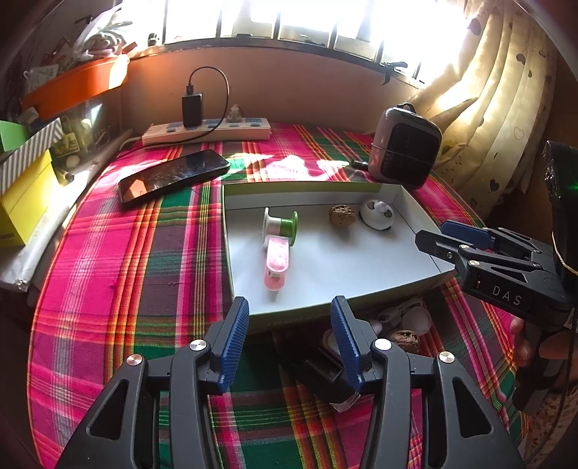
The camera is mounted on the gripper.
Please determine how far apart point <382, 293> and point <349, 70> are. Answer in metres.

0.554 metres

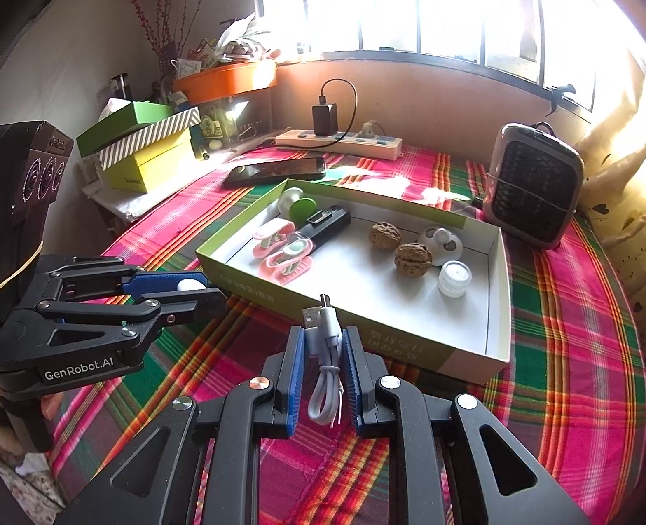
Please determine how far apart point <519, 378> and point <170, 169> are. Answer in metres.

0.628 metres

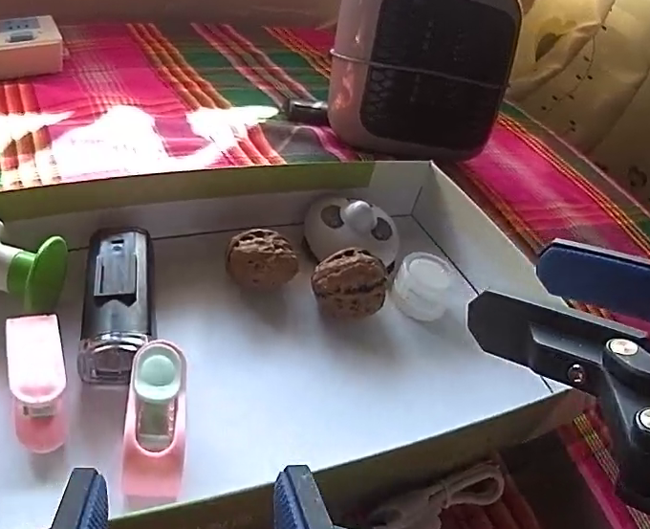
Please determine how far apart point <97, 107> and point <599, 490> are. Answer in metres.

0.344 metres

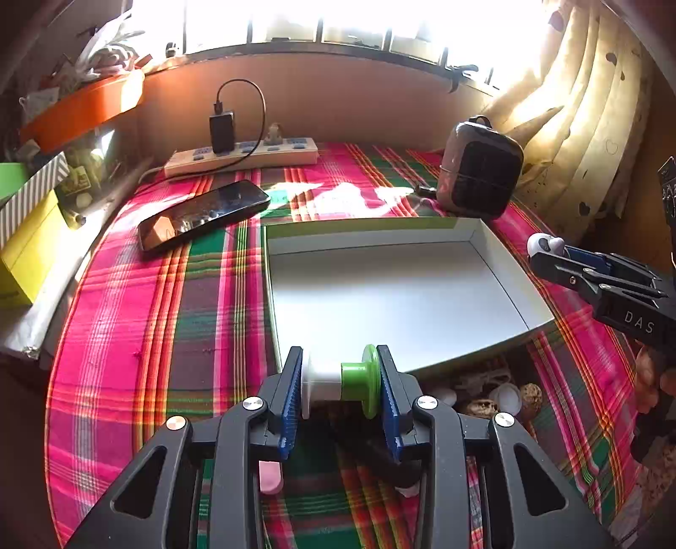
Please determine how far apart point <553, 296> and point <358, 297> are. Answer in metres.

0.263 metres

